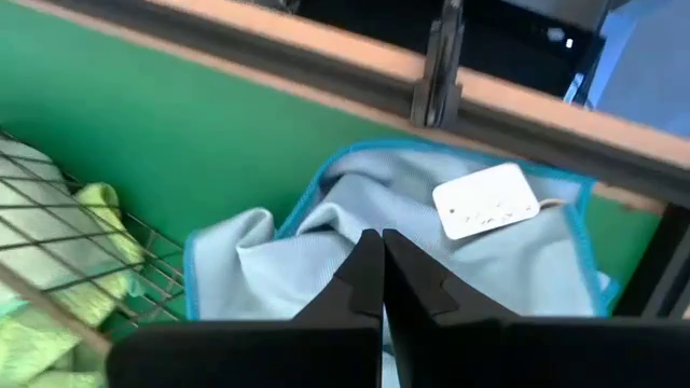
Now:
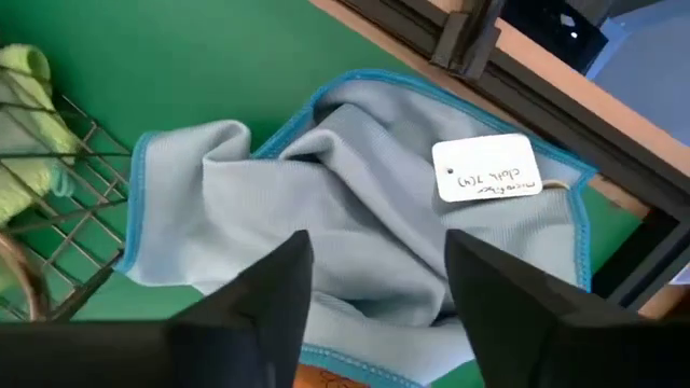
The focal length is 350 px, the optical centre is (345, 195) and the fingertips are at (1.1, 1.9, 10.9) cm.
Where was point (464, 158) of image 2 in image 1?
[462, 197]
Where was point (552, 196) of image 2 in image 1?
[549, 215]
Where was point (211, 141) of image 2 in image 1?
[241, 230]
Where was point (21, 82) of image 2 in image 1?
[99, 214]
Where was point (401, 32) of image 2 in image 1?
[380, 104]
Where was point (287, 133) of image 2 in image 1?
[299, 211]
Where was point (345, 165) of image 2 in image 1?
[350, 229]
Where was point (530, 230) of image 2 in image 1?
[534, 251]
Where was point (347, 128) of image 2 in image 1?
[350, 195]
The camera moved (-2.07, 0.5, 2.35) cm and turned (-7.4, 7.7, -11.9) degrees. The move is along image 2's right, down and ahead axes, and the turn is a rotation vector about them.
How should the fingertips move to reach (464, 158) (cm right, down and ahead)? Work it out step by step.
In image 1: (462, 197)
Lens distortion: small
With the camera's turn undone = (462, 197) rotated by (7.4, -7.7, 11.9) degrees = (414, 171)
Shift in x = 414 - 464 = -50 px
Pixels from centre = 414 - 345 = 69 px
Depth = (focal length × move right - pixels from centre × move ahead) / shift = (350 × (-2.07) - 69 × 2.35) / (-50) = (-724.5 - 162.15) / (-50) = -886.65 / (-50) = 17.7 cm
Right of the camera = (x - centre x) × depth / focal length = (464 - 345) × 17.7 / 350 = 6.0 cm
Down from the camera = (y - centre y) × depth / focal length = (158 - 195) × 17.7 / 350 = -1.9 cm
From the fingertips = (right, down, depth) - fingertips = (6.0, -1.9, 17.7) - (1.1, 1.9, 10.9) = (4.9, -3.8, 6.8) cm
If I closed now, would that point be between the fingertips? no
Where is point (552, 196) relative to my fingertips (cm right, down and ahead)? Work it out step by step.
In image 1: (549, 215)
Lens distortion: small
With the camera's turn undone = (549, 215) rotated by (7.4, -7.7, 11.9) degrees = (486, 204)
Shift in x = 486 - 552 = -66 px
Pixels from centre = 486 - 345 = 141 px
Depth = (focal length × move right - pixels from centre × move ahead) / shift = (350 × (-2.07) - 141 × 2.35) / (-66) = (-724.5 - 331.35) / (-66) = -1055.85 / (-66) = 16.0 cm
Right of the camera = (x - centre x) × depth / focal length = (552 - 345) × 16.0 / 350 = 9.5 cm
Down from the camera = (y - centre y) × depth / focal length = (196 - 195) × 16.0 / 350 = 0.0 cm
From the fingertips = (right, down, depth) - fingertips = (9.5, 0.0, 16.0) - (1.1, 1.9, 10.9) = (8.4, -1.9, 5.1) cm
If I closed now, would that point be between the fingertips? no
